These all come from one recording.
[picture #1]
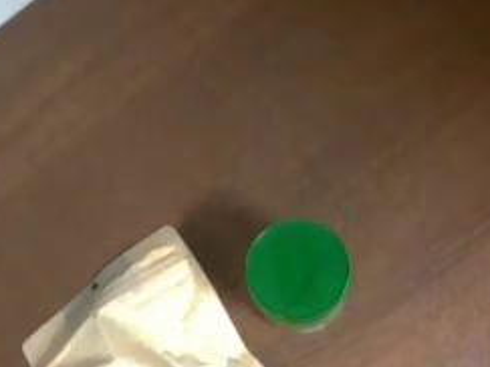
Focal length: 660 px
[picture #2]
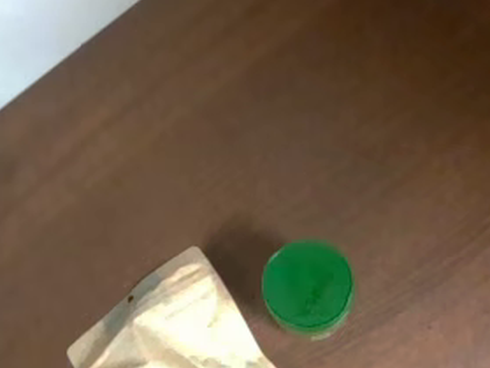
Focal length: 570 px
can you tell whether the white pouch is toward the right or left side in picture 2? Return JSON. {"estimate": "left"}
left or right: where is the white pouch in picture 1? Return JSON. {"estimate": "left"}
